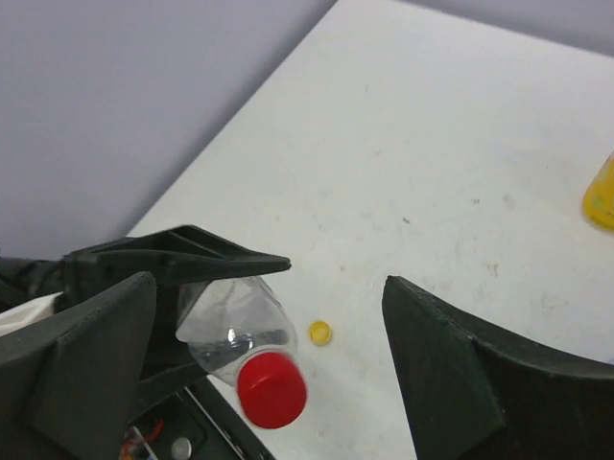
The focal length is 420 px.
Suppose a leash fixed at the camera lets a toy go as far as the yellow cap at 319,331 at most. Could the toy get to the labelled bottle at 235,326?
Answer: Yes
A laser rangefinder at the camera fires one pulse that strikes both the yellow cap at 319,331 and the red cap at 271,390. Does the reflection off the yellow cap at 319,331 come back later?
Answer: Yes
